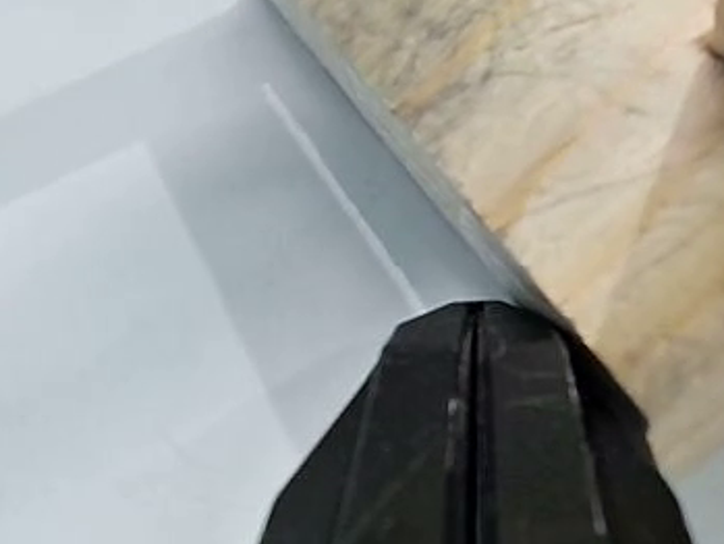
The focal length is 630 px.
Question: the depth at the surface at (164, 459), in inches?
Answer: 4 in

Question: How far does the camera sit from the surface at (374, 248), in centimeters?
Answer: 12 cm

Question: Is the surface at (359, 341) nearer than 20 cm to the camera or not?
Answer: yes

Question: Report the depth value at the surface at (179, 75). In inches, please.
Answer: 7 in

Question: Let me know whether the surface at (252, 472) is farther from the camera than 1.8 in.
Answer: yes

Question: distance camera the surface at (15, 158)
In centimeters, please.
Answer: 17 cm

